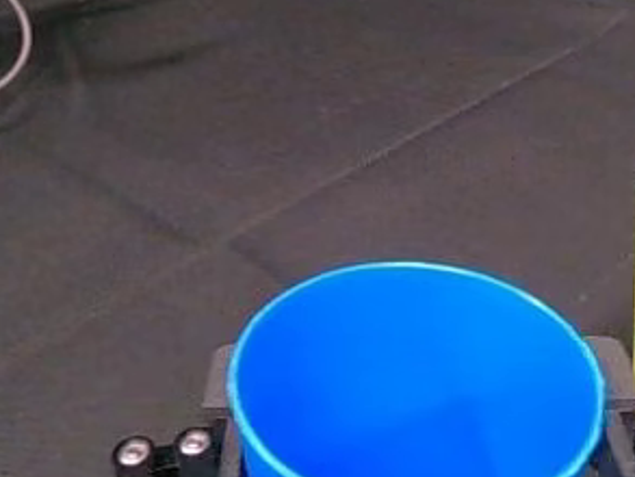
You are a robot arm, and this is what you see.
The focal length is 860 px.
**Question:** How far is point (61, 443) from me, looking through this camera? Round it.
**Answer:** 25 centimetres

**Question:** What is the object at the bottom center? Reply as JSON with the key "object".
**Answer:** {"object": "blue cup"}

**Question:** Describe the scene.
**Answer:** A blue cup sits between the dark jaws of a gripper at the bottom of the view. Behind it is a dark, slightly wrinkled cloth with a diagonal crease, and part of a pale curved object shows at the top left.

**Question:** Which object has the greater depth, point (226, 5) or the blue cup at (410, 413)?
**Answer:** point (226, 5)

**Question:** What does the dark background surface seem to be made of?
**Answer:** It seems to be made of fabric.

